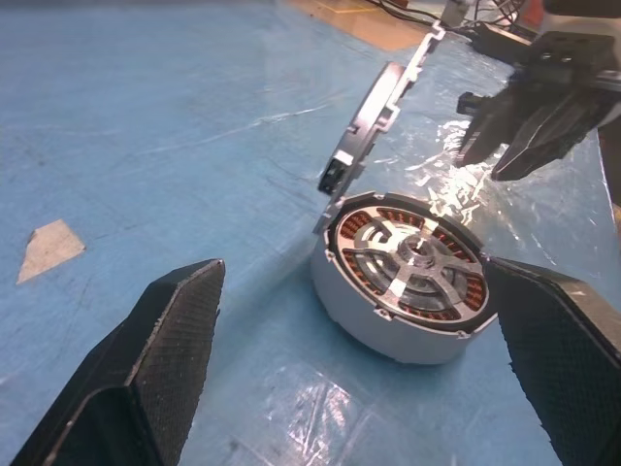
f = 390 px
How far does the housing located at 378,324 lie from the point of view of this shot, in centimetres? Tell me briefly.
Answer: From the lens, the housing located at 378,324 is about 15.0 cm away.
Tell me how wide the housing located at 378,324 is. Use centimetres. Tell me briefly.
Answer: A grasp on the housing located at 378,324 requires a jaw opening of about 7.8 cm.
